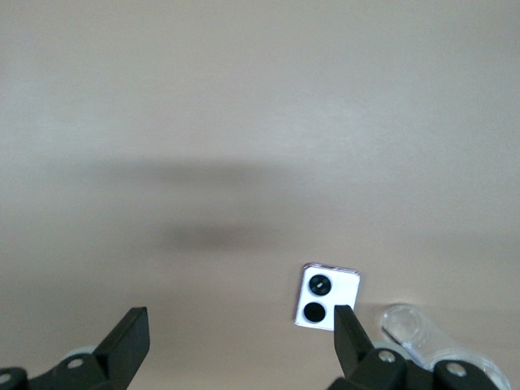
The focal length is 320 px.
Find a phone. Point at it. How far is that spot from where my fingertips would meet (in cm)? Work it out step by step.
Where the fingertips would meet: pixel (241, 310), depth ≈ 16.4 cm
Phone: pixel (325, 296), depth ≈ 42.5 cm
Forward = object depth − fingertip depth = 42.5 − 16.4 = 26.1 cm
Right of the fingertips ≈ 9.7 cm
Down from the fingertips ≈ 7.7 cm
Total distance = √(forward² + right² + down²) = √(26.1² + 9.7² + 7.7²) = 28.9 cm
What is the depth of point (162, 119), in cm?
41.3
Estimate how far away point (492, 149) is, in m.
0.400
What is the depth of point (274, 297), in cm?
44.1
